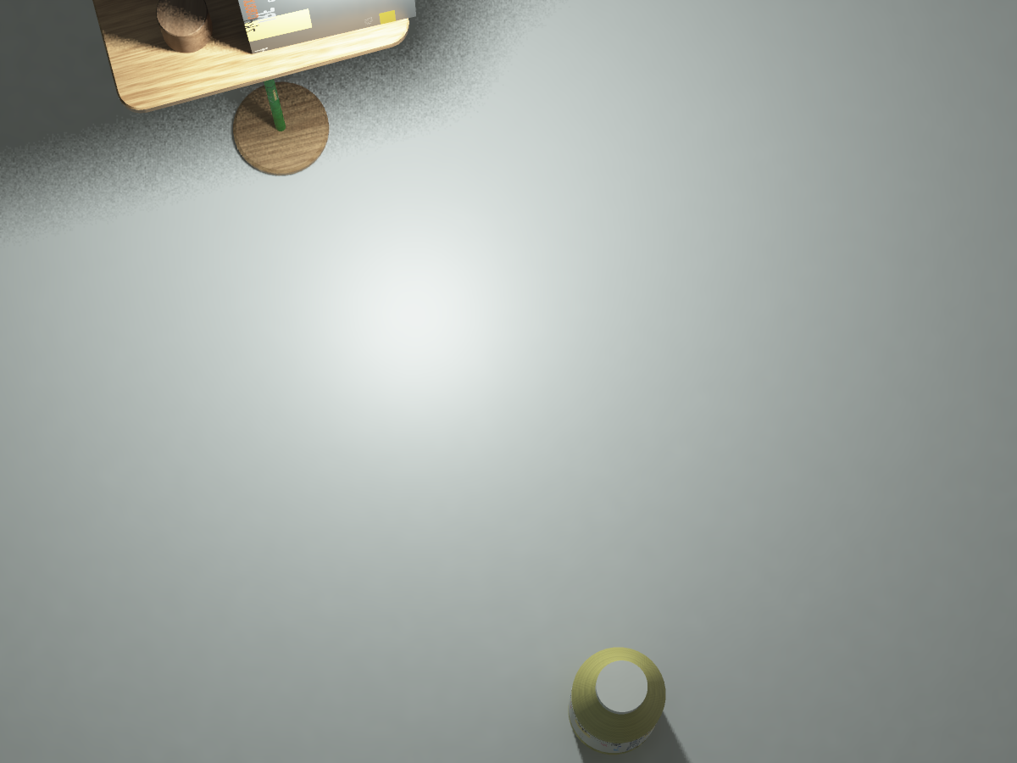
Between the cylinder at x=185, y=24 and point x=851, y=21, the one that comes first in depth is the cylinder at x=185, y=24.
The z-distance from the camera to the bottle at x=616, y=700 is 1.63 m.
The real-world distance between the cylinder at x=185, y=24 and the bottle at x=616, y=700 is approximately 0.46 m.
